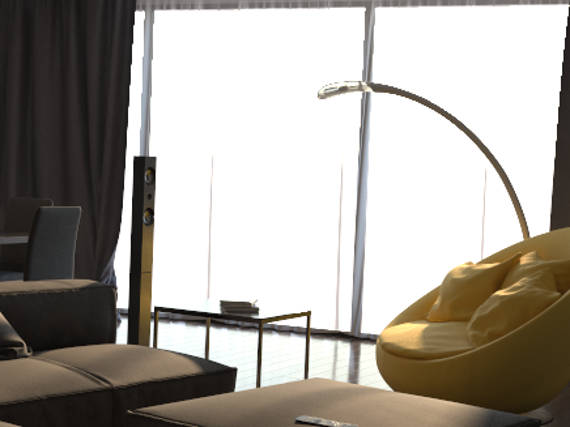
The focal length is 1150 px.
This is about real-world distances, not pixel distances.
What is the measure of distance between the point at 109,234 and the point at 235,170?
1201 mm

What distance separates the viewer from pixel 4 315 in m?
4.93

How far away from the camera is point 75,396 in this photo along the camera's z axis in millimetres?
4242

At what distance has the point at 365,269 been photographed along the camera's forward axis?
8.45 m

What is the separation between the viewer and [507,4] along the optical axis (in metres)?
7.97

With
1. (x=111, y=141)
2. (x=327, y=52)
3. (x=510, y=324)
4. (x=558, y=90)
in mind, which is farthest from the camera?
(x=111, y=141)

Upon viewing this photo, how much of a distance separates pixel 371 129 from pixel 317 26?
899mm

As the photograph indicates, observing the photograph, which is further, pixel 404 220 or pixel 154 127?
pixel 154 127

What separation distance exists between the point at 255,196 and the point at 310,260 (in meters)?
0.65

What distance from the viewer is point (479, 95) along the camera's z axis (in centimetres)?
809

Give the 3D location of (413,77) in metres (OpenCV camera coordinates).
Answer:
(0.93, -0.98, 8.27)

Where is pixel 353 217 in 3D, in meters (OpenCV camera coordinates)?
(0.51, 0.03, 8.52)

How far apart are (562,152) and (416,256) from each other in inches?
55.7

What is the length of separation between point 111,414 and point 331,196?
4403 millimetres

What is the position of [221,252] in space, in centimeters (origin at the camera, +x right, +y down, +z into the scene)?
(-49, 30, 893)

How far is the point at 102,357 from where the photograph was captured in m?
4.70

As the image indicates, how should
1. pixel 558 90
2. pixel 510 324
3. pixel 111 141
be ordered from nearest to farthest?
pixel 510 324, pixel 558 90, pixel 111 141

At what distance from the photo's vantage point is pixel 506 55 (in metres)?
7.99

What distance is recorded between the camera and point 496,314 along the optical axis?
18.2 feet

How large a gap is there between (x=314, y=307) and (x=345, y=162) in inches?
43.9

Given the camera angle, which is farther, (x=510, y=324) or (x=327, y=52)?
(x=327, y=52)

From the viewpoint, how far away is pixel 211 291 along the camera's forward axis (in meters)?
9.02

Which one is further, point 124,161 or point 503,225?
point 124,161
